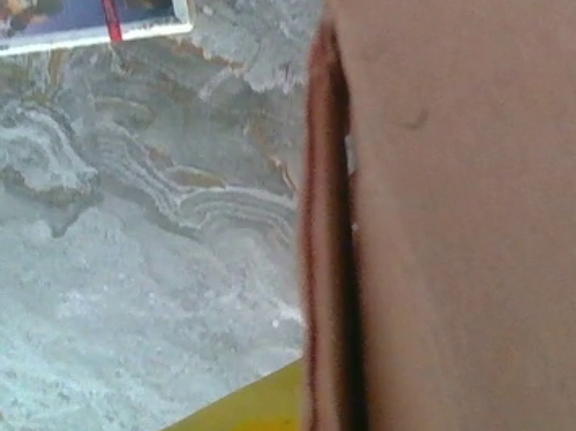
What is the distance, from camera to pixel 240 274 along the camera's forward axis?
0.685 ft

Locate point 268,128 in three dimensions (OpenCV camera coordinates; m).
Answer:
(-0.006, -0.026, 0.191)

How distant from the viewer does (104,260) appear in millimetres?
200

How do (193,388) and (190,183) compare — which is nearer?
(190,183)

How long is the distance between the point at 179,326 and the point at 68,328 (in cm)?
3.2

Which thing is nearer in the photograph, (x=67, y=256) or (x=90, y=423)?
(x=67, y=256)

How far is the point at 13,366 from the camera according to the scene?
0.210 meters

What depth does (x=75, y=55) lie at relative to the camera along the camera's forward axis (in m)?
0.176

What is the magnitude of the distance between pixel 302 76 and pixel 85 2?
2.47 inches

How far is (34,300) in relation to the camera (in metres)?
0.202

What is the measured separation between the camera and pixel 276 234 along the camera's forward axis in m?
0.205

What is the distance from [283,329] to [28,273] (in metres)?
0.080

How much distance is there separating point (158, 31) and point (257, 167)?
0.175ft

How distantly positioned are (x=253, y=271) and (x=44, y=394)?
0.075 m

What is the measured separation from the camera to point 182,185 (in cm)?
19.4

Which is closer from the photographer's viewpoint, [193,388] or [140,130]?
[140,130]

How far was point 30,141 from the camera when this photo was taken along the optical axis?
0.183m

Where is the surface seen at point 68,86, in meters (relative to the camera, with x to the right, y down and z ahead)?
(-0.059, -0.035, 0.179)

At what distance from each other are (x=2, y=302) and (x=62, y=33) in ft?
0.286

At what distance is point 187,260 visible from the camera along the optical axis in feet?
0.670

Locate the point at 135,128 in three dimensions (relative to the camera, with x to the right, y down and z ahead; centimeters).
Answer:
(-4.3, -2.5, 18.6)
